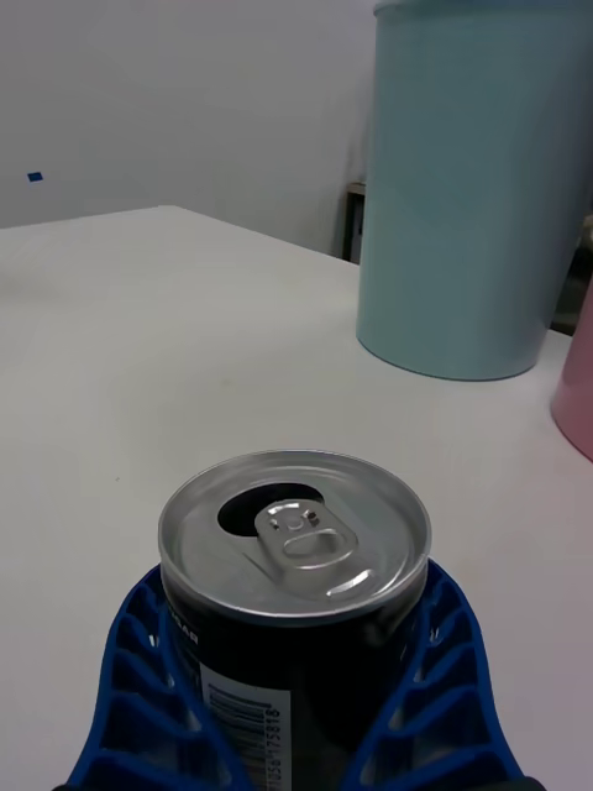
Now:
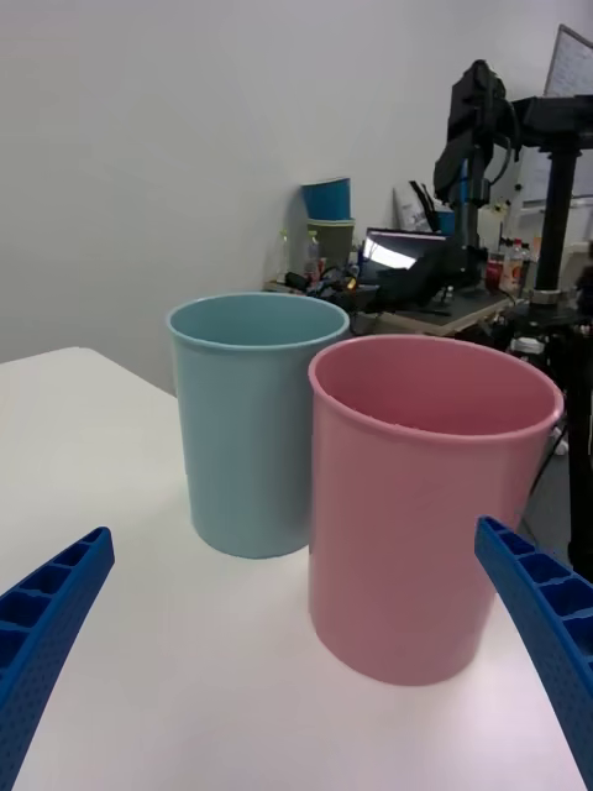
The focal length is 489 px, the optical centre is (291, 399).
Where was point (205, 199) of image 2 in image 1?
[290, 76]
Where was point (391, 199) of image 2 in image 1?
hidden
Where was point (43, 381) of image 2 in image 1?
[138, 229]
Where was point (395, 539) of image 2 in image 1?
out of view
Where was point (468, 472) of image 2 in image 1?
out of view
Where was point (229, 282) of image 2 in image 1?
[309, 179]
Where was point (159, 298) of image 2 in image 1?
[237, 191]
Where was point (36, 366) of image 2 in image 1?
[126, 219]
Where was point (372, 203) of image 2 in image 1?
hidden
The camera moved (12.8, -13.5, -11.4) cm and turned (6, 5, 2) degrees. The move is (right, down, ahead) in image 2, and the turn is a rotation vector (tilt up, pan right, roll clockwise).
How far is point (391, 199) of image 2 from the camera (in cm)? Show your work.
Match in image 1: hidden, so can't triangulate
Depth ≈ 242.3 cm
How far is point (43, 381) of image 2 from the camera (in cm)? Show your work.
Match in image 1: (138, 229)
Lens distortion: small
Without the rotation = (138, 229) rotated by (-6, -5, -2) degrees = (90, 286)
Shift in y = 286 - 381 = -95 px
Pixels from centre = 286 - 399 = -113 px
Depth = (focal length × move down - pixels from centre × move ahead) / shift = (489 × (-13.5) - (-113) × (-11.4)) / (-95) = (-6601.5 - 1288.2) / (-95) = -7889.7 / (-95) = 83.0 cm
